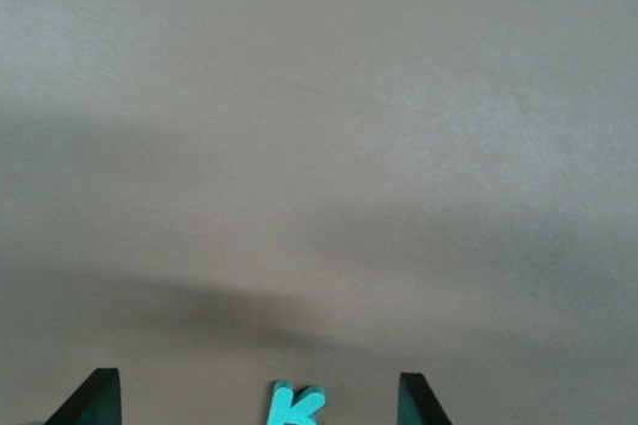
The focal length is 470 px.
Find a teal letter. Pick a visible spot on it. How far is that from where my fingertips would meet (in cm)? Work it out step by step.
Where the fingertips would meet: at (260, 395), depth ≈ 16.4 cm
Teal letter: at (294, 417), depth ≈ 23.3 cm
Forward = object depth - fingertip depth = 23.3 - 16.4 = 6.9 cm
Right of the fingertips ≈ 1.2 cm
Down from the fingertips ≈ 3.7 cm
Total distance = sqrt(forward^2 + right^2 + down^2) = sqrt(6.9^2 + 1.2^2 + 3.7^2) = 7.9 cm
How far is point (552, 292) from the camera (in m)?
0.24
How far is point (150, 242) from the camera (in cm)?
22.3
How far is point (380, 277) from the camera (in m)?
0.23
